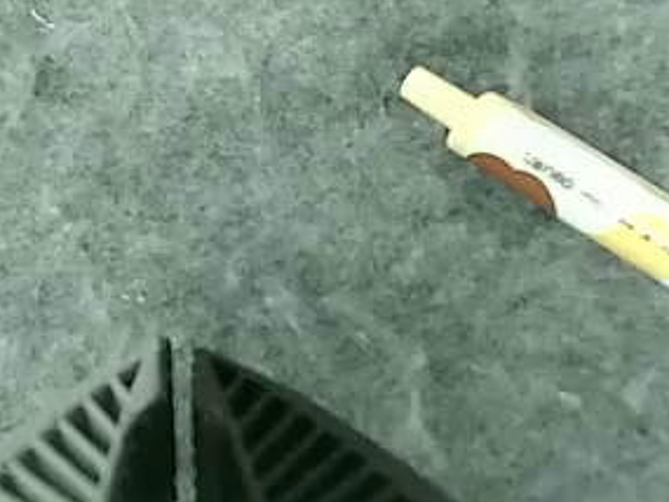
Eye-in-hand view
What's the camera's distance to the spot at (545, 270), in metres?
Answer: 0.161 m
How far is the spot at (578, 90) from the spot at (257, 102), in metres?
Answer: 0.050 m
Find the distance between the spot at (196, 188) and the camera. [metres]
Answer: 0.164 m
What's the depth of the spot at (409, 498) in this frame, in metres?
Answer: 0.106 m
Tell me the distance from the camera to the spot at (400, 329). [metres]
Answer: 0.159 m
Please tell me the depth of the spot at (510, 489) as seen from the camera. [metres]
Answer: 0.154 m
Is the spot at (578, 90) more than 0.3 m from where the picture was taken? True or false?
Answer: False
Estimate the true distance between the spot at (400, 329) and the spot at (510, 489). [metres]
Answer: 0.027 m
